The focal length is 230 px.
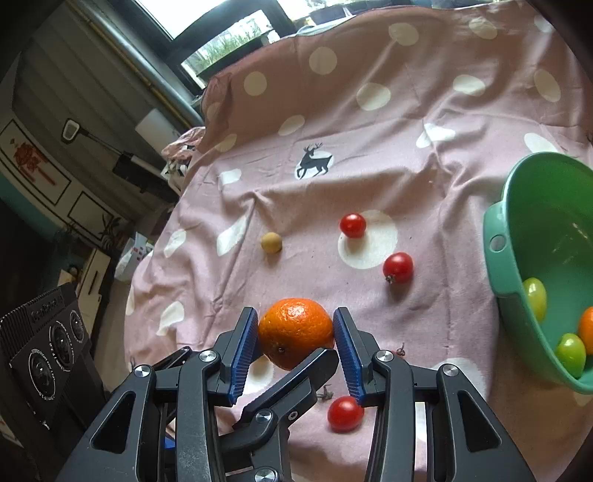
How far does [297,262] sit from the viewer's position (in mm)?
274

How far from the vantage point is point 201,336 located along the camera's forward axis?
0.241 m

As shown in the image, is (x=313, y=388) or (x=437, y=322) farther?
(x=437, y=322)

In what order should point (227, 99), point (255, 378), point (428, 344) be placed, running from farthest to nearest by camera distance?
point (227, 99) → point (255, 378) → point (428, 344)

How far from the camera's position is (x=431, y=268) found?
0.177 meters

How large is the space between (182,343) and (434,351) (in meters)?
0.280

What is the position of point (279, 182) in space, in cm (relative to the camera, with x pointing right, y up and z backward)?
(-2.7, 12.0, -37.1)

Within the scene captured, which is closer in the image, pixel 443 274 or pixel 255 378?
pixel 443 274

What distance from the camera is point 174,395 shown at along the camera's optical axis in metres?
0.061

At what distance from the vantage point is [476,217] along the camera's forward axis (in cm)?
15.8

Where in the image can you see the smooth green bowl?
(498, 243)

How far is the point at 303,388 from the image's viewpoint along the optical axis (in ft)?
0.279

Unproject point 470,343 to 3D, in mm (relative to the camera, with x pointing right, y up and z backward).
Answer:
(130, -66, -124)

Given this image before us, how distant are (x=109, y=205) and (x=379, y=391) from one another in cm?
254.9

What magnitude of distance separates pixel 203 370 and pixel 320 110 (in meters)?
0.501

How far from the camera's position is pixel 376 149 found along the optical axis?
30.4cm

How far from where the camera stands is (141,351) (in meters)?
0.314

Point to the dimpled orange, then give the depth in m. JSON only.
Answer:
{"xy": [295, 329], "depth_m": 0.106}

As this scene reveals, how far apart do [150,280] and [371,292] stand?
0.427m
